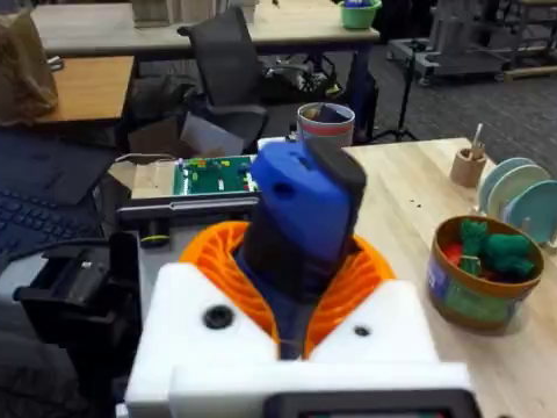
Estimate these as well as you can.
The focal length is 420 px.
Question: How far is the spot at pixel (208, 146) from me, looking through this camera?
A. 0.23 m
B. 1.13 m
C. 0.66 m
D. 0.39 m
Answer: B

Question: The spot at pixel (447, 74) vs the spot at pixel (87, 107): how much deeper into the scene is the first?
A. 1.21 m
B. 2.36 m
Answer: B

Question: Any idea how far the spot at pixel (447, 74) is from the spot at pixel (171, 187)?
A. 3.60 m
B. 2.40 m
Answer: A

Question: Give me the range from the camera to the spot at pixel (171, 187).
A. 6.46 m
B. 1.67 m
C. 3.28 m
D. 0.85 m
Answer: D

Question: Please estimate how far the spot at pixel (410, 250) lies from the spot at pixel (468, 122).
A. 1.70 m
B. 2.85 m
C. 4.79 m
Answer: B

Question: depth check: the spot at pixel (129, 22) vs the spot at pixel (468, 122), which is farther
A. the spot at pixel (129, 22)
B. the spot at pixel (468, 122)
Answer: B

